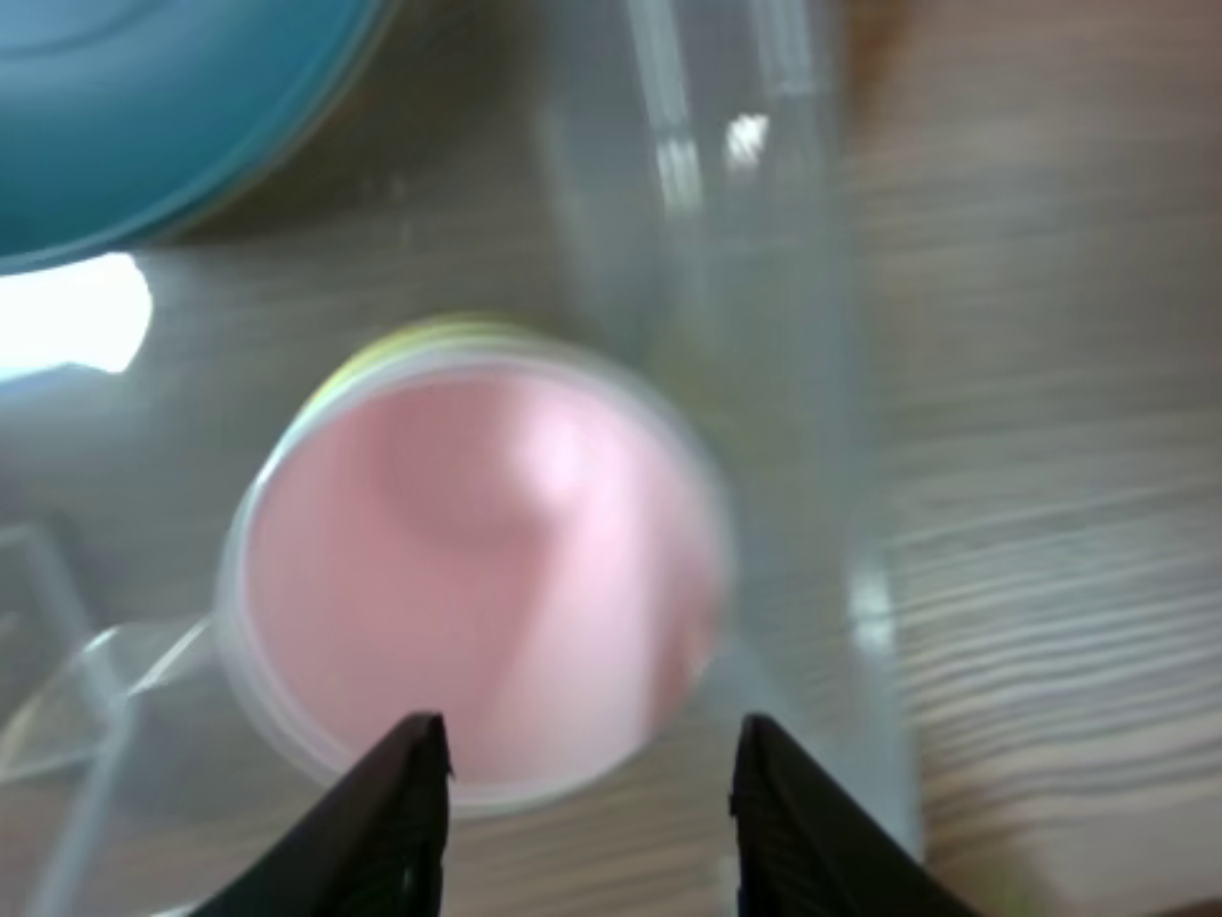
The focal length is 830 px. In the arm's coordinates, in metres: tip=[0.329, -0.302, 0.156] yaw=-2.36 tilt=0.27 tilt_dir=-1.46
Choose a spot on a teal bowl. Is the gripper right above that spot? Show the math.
Teal bowl: pixel (21, 131)
Going straight down, the gripper lands at: (504, 440)
Offset right in the image: about -0.115 m
Offset up in the image: about 0.083 m
Image right, in the arm's axes = (cos(yaw), sin(yaw)) = (cos(-2.36), sin(-2.36)) = (-0.710, -0.704)
Image up, in the arm's axes = (-sin(yaw), cos(yaw)) = (0.704, -0.710)
Move = offset right * image right + offset up * image up = -0.115 * (-0.710, -0.704) + 0.083 * (0.704, -0.710) = (0.140, 0.022) m
New position = tip + move = (0.329, -0.302) + (0.140, 0.022) = (0.469, -0.280) m
Distance to move = sqrt(0.140^2 + 0.022^2) = 0.142 m
Lined up (within 0.02 m)? 0.142 >= 0.02, so no
